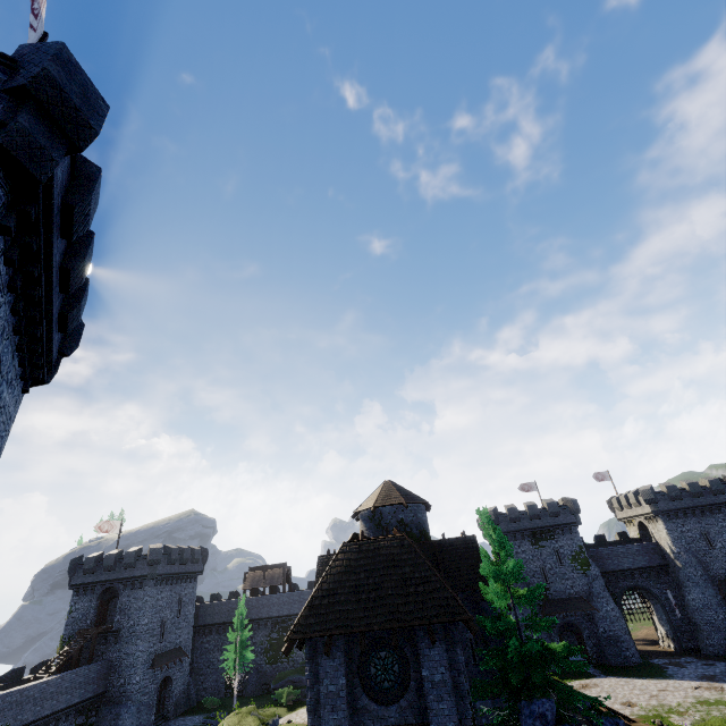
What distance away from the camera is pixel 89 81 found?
27.5 feet

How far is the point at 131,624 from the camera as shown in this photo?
130ft

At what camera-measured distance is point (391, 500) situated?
27797 millimetres

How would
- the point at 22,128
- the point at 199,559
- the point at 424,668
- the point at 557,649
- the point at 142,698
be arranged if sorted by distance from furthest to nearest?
the point at 199,559 > the point at 142,698 > the point at 557,649 > the point at 424,668 > the point at 22,128

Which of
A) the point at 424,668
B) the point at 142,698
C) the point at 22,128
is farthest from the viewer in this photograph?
the point at 142,698

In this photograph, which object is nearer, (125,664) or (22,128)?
(22,128)

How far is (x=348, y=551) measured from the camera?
659 inches

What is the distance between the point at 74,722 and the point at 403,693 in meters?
41.2

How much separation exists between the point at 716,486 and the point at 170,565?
6837 centimetres

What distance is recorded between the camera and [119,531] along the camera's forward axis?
148ft

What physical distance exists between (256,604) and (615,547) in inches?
1919

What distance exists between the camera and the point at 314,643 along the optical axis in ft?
46.6

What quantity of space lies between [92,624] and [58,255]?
161 ft

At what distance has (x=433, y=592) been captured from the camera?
14445 millimetres

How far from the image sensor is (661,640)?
45.3 meters

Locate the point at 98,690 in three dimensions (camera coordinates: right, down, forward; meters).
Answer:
(-26.47, 32.71, 36.28)

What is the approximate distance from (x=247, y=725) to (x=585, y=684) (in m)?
36.4

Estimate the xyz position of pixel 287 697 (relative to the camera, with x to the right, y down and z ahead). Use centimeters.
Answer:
(-829, 3670, 3988)

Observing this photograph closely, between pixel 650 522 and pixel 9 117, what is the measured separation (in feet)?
215

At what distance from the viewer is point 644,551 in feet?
153

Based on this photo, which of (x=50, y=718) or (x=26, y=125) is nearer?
(x=26, y=125)

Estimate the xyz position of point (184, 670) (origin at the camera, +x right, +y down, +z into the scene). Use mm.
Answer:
(-21749, 37490, 44188)

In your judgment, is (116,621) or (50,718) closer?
(50,718)
